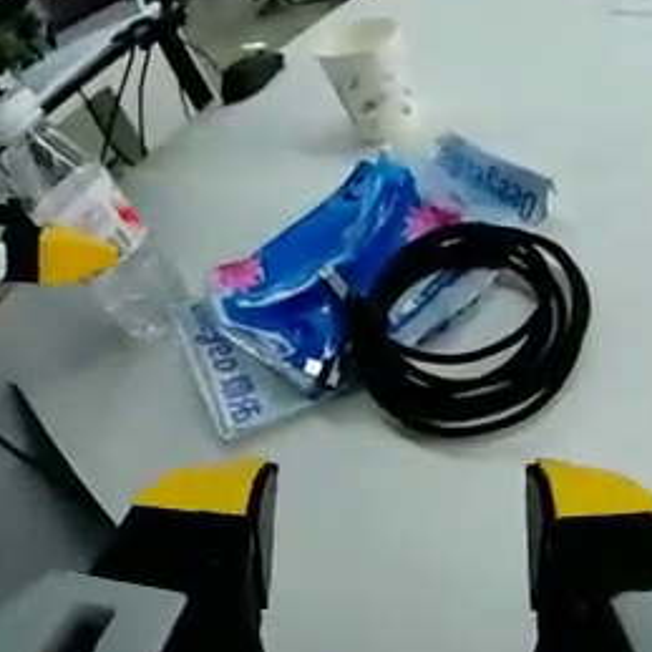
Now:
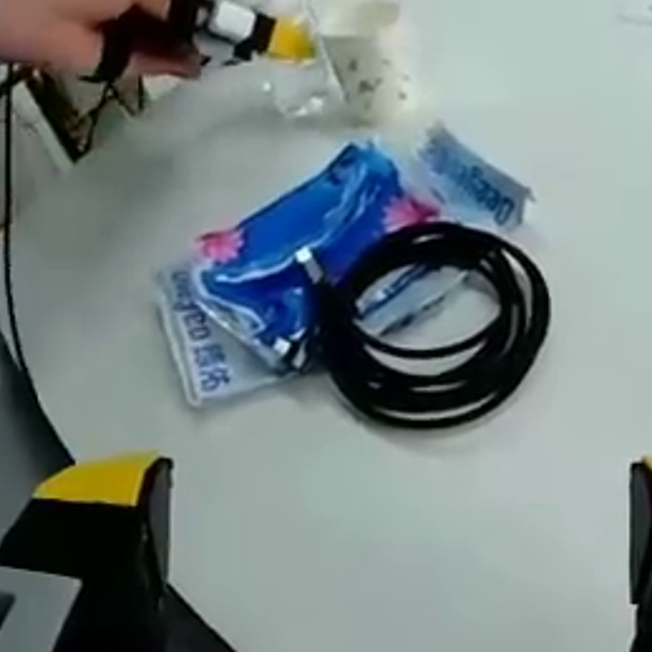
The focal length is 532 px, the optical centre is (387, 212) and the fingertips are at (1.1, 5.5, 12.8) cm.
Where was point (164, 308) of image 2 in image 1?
[186, 342]
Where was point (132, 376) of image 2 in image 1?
[159, 415]
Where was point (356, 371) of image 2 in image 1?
[394, 384]
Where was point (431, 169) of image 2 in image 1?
[447, 175]
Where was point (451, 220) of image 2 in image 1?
[475, 220]
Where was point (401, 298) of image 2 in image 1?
[433, 305]
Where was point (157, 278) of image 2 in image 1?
[175, 313]
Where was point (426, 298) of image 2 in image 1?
[459, 302]
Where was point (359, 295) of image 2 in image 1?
[389, 307]
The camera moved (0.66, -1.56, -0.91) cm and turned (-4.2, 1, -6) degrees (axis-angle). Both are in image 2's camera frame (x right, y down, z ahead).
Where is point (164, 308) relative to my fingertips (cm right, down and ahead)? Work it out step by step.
Same point in image 1: (186, 342)
Lens distortion: significant, but it mostly cancels in the depth
Corrected for the turn = (186, 342) rotated by (4.2, -1, 6) degrees = (168, 280)
Parallax in y = 280 - 308 = -28 px
Pixels from centre = 280 - 212 = 68 px
Depth = (focal length * move down - pixels from centre * move ahead) / parallax = (532 * (-1.56) - 68 * (-0.91)) / (-28) = (-829.92 - (-61.88)) / (-28) = -768.04 / (-28) = 27.4 cm
Right of the camera ≈ -12.4 cm
Down from the camera ≈ 5.3 cm
Offset = (right, down, depth) - fingertips = (-12.4, 5.3, 27.4) - (1.1, 5.5, 12.8) = (-13.5, -0.2, 14.6) cm
Between the fingers? no
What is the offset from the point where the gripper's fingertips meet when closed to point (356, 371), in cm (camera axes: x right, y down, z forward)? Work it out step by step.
Same point in image 1: (394, 384)
Lens distortion: small
Corrected for the turn = (394, 384) rotated by (4.2, -1, 6) degrees = (369, 341)
Parallax in y = 341 - 371 = -30 px
Pixels from centre = 341 - 212 = 129 px
Depth = (focal length * move down - pixels from centre * move ahead) / parallax = (532 * (-1.56) - 129 * (-0.91)) / (-30) = (-829.92 - (-117.39)) / (-30) = -712.53 / (-30) = 23.8 cm
Right of the camera ≈ -1.5 cm
Down from the camera ≈ 7.3 cm
Offset = (right, down, depth) - fingertips = (-1.5, 7.3, 23.8) - (1.1, 5.5, 12.8) = (-2.6, 1.8, 11.0) cm
Between the fingers? no
